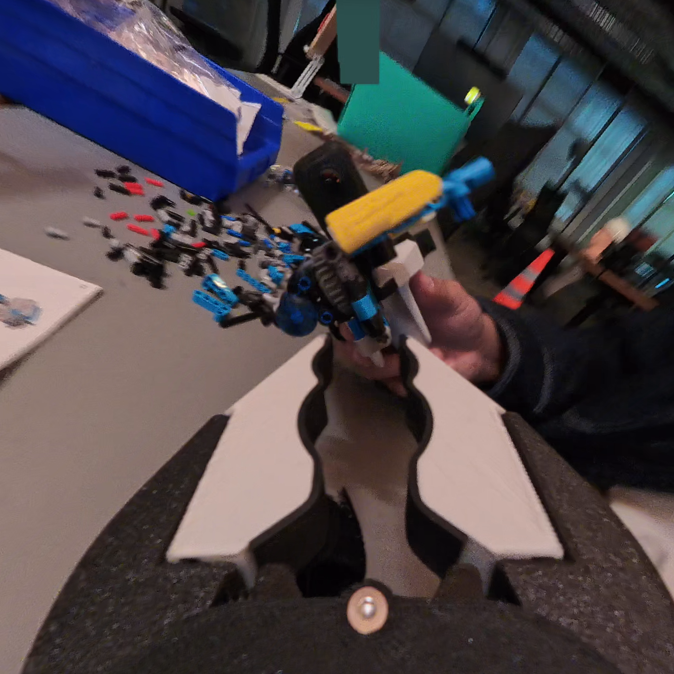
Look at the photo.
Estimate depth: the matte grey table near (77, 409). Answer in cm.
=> 20.5 centimetres or so.
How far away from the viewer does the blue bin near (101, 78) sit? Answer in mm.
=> Looks like 409 millimetres.
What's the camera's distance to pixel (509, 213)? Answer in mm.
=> It's 4400 millimetres away.
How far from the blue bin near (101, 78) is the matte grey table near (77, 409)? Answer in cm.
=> About 36.4 centimetres, straight-line.
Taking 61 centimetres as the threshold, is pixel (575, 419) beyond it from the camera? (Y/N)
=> N
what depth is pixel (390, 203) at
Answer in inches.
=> It's 4.9 inches away.
